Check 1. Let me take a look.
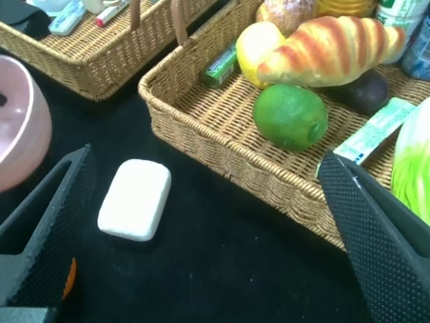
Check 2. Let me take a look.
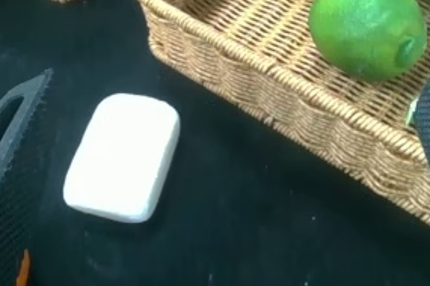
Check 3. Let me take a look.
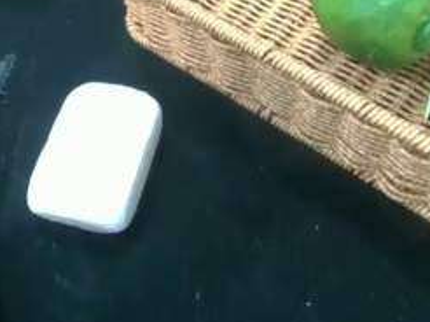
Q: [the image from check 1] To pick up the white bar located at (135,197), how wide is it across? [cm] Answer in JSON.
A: {"result_cm": 6.3}
